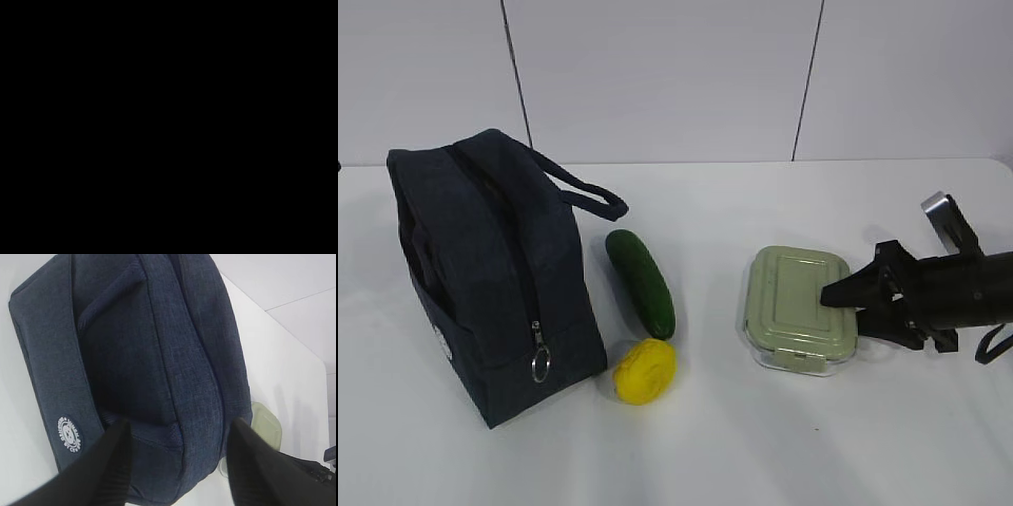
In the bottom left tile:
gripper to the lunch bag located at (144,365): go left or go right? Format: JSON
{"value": "left"}

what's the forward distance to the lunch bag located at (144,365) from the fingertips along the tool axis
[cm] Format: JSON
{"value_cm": 8.6}

